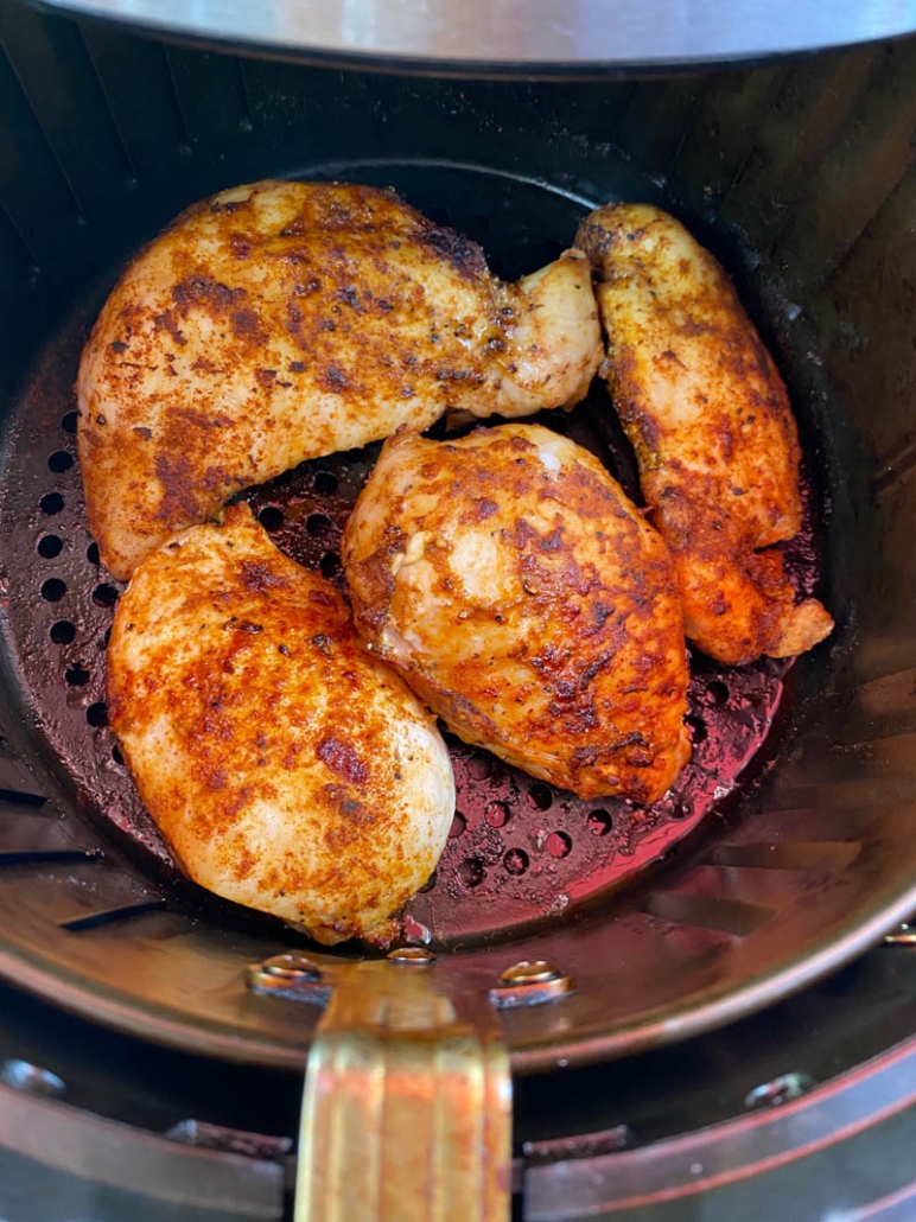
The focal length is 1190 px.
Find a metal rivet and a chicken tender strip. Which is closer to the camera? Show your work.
Metal rivet: pixel (530, 985), depth ~ 24.9 cm
Chicken tender strip: pixel (705, 432), depth ~ 30.5 cm
Depths: 24.9 < 30.5
Closer to the camera: metal rivet
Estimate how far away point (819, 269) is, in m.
0.321
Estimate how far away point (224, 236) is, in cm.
29.7
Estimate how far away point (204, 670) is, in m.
0.274
